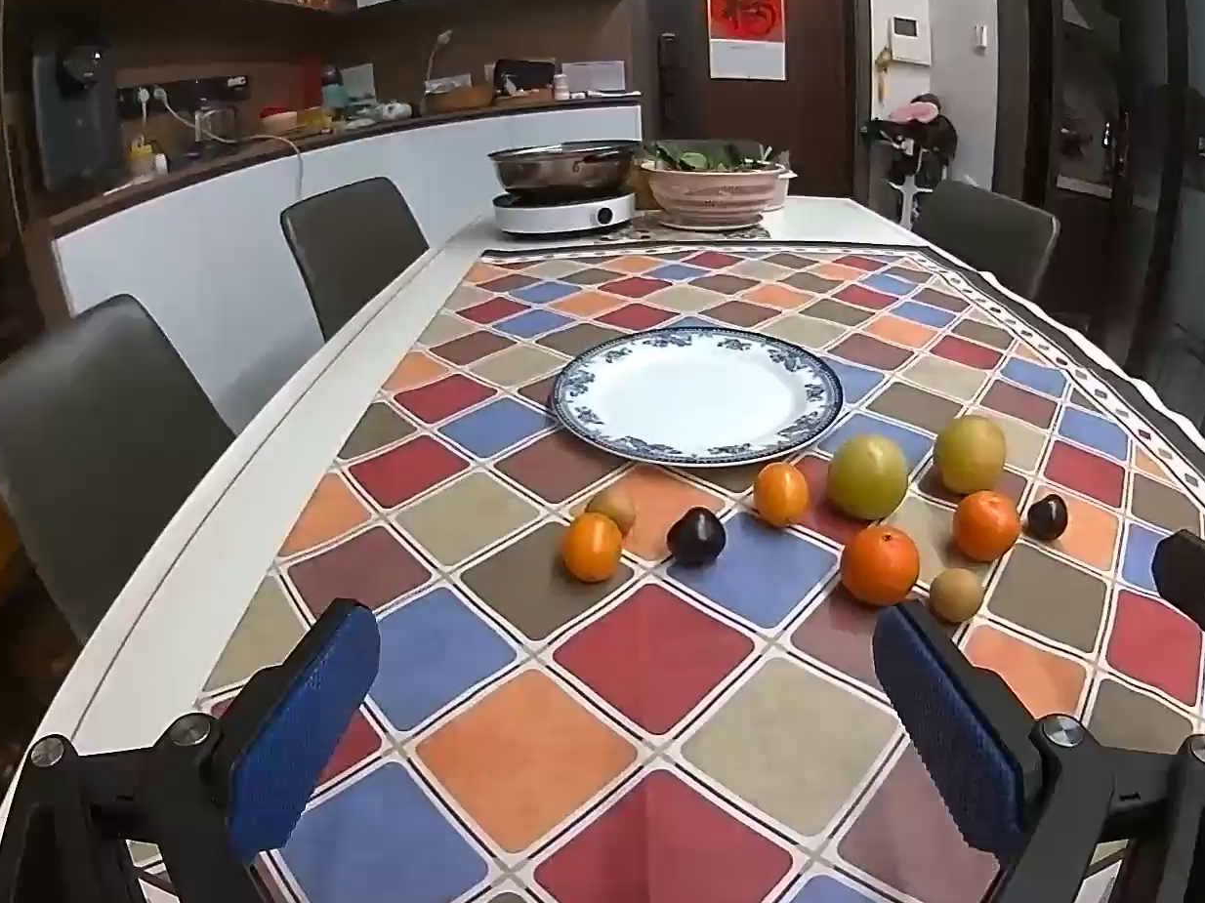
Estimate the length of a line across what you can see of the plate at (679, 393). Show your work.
True span: about 21.6 cm
Edge pixels: (552, 396), (842, 396)
Span in pixels = 842 - 552 = 290 px
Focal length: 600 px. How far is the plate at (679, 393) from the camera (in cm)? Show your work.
Depth = focal length * true span / span in pixels = 600 * 21.6 / 290 = 44.7 cm
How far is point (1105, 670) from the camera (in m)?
0.209
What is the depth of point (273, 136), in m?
1.413
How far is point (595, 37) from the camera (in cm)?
195.7
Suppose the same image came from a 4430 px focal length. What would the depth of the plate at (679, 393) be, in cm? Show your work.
Depth = focal length * true span / span in pixels = 4430 * 21.6 / 290 = 330.0 cm
